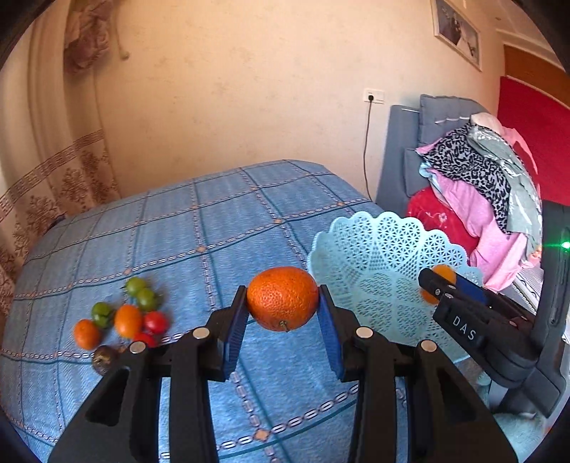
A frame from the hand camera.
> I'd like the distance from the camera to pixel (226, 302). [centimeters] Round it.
About 24cm from the camera.
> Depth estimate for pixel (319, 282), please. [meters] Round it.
0.19m or so.
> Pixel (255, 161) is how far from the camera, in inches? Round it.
About 45in.
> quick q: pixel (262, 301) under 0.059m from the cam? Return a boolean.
false
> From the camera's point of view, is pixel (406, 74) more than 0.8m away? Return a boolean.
true
